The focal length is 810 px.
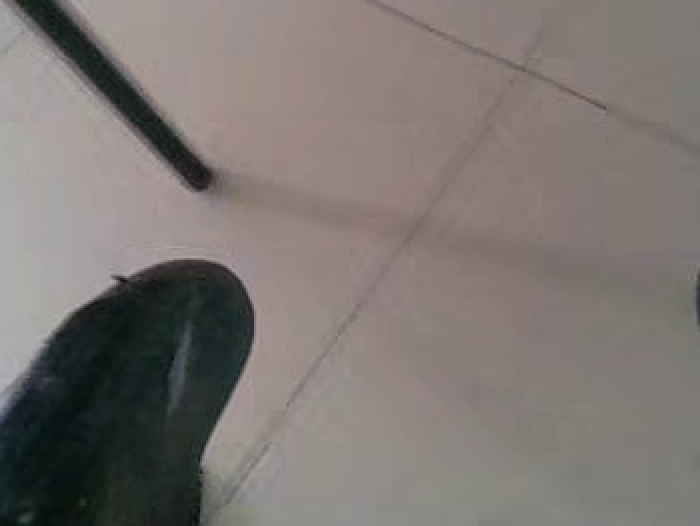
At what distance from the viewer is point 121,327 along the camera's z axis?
0.077 meters

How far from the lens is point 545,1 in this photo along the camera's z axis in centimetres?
81.0

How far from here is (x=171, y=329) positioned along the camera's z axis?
82 mm

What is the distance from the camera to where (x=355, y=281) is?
0.730 m

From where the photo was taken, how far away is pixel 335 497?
0.674 meters

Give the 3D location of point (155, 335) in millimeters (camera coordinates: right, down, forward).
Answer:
(-18, 7, 79)

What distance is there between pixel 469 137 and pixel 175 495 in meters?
0.706

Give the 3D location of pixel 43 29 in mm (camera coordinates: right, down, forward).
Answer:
(-222, -171, 594)

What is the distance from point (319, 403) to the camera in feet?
2.310

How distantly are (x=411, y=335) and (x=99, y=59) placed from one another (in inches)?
13.65

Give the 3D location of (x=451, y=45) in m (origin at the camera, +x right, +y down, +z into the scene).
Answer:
(0.103, -0.224, 0.811)

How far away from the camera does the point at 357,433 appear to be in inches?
27.09

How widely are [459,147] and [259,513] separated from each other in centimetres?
36.8

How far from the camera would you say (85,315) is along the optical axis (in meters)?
0.078

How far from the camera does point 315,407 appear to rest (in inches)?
27.74
